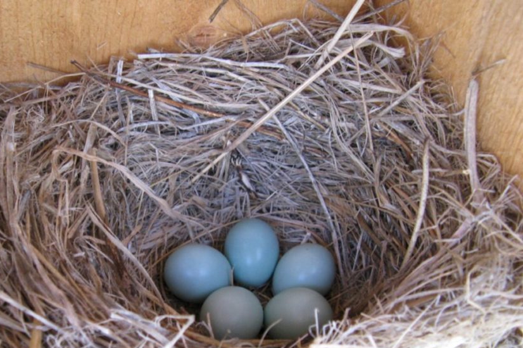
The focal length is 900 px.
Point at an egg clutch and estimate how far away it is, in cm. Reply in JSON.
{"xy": [250, 274], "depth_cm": 29.0}
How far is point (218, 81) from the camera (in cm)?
30.0
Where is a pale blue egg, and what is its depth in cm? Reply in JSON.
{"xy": [296, 312], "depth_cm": 26.2}
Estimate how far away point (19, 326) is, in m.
0.231
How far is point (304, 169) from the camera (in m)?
0.303
